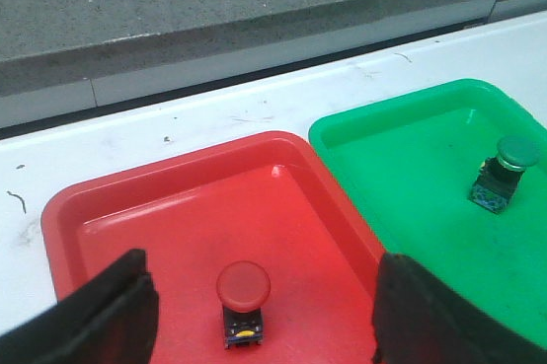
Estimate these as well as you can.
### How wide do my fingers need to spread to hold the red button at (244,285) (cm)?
3.7 cm

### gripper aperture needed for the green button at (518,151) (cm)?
4.1 cm

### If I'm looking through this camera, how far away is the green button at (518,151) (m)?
0.490 m

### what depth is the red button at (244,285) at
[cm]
33.9 cm

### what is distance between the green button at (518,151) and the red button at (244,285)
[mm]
323 mm

